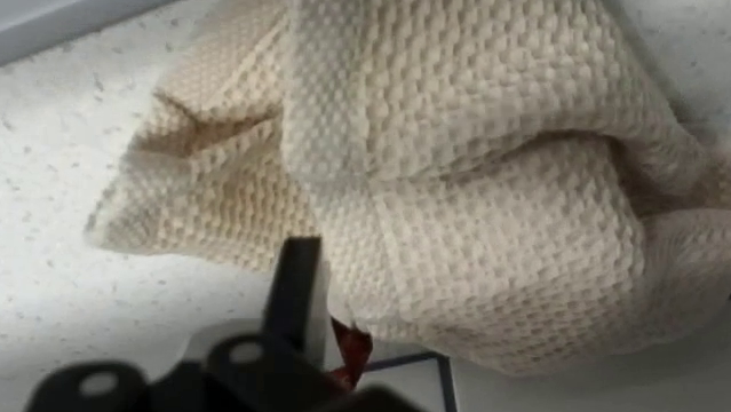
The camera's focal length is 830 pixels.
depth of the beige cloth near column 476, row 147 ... 20.4 centimetres
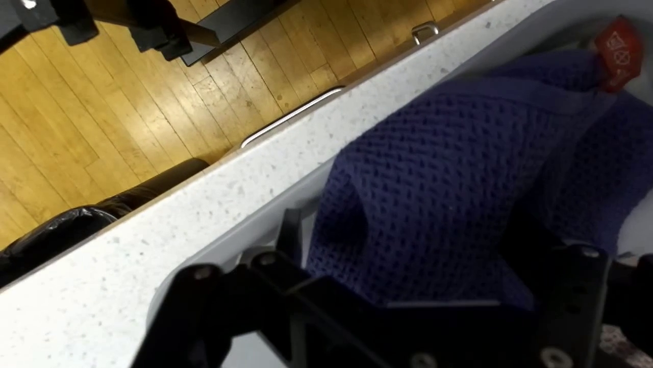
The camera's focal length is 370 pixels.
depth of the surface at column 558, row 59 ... 14.3 centimetres
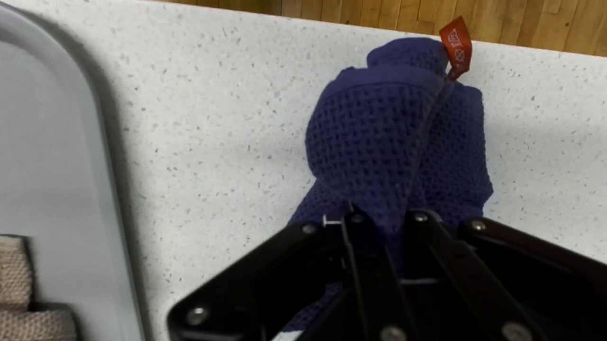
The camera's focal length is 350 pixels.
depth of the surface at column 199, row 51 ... 19.9 centimetres
